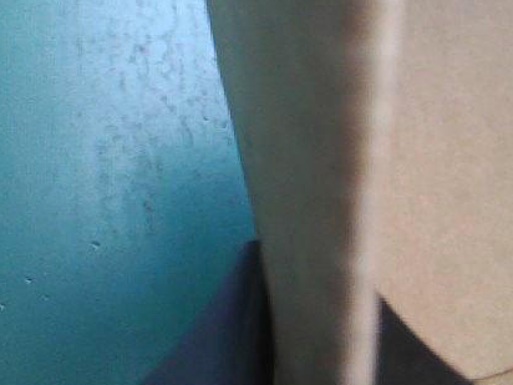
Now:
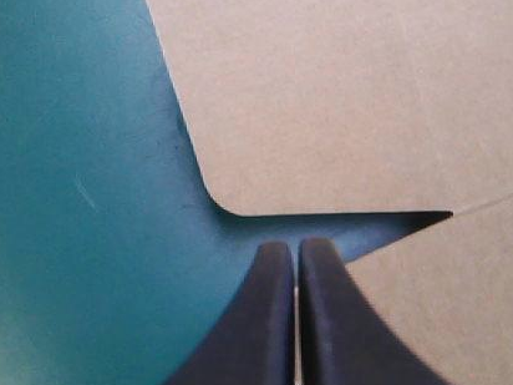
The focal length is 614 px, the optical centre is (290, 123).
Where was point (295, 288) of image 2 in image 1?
on the gripper
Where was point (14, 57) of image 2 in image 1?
out of view
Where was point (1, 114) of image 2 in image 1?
out of view
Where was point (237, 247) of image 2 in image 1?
out of view
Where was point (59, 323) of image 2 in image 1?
out of view
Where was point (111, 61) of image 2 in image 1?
out of view
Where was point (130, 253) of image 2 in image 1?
out of view
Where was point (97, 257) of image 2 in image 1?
out of view
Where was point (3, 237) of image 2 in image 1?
out of view
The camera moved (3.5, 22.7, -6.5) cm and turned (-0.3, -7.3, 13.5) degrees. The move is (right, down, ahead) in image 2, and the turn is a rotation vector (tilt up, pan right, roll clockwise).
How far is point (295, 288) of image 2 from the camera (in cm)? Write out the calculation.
Same point in image 1: it moves with the camera, so can't triangulate
Depth ≈ 10.1 cm
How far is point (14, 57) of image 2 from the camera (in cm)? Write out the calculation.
Same point in image 1: out of view, so can't triangulate
Depth ≈ 31.1 cm
